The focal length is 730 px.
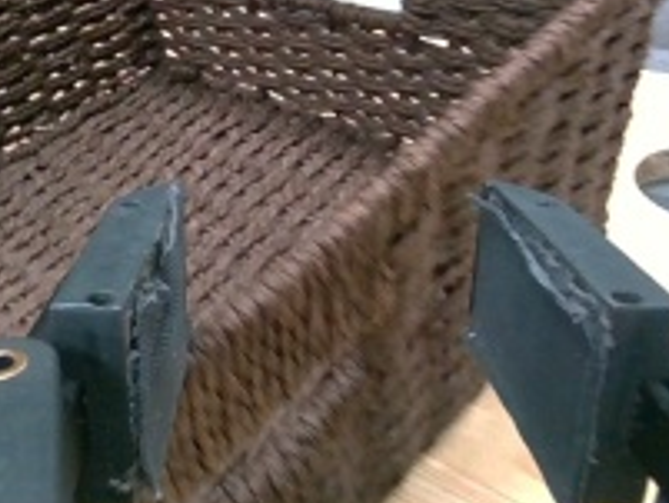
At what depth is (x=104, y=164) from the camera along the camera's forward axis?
13.50 inches

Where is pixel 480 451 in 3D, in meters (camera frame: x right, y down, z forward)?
(0.044, 0.060, 0.230)

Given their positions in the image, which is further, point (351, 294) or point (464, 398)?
point (464, 398)

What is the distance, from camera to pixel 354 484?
19.6cm

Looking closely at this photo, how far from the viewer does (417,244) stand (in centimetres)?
16.3

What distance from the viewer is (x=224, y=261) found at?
285mm

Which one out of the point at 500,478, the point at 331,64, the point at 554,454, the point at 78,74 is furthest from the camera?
the point at 78,74

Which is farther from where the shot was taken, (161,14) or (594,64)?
(161,14)

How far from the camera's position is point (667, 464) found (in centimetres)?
7.2

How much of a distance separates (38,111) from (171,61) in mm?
79

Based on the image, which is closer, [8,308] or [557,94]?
[557,94]

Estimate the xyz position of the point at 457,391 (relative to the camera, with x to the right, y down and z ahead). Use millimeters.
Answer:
(36, 41, 225)

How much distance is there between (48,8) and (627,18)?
273 millimetres

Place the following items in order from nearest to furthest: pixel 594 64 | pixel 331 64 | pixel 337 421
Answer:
pixel 337 421 → pixel 594 64 → pixel 331 64

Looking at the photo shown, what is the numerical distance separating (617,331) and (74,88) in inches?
14.03

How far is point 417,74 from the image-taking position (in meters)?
0.307

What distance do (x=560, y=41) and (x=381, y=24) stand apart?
0.447ft

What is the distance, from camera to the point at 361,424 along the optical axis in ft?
0.605

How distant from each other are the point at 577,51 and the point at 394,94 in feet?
0.446

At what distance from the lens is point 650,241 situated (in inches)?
11.46

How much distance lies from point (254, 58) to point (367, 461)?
229 mm

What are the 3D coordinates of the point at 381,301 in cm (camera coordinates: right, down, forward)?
(1.0, 1.1, 16.0)

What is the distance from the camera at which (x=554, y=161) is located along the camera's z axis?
20.5 cm
